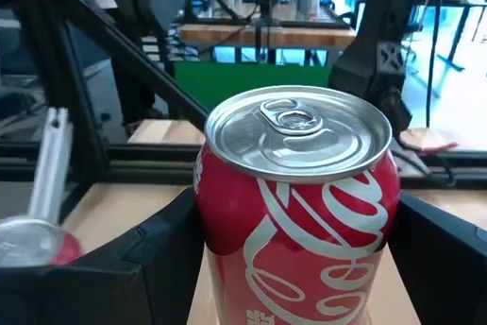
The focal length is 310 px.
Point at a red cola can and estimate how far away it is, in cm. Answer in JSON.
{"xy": [297, 179], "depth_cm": 7.4}
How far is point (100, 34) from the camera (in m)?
0.308
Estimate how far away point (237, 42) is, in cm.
133.3
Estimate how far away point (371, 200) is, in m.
0.080
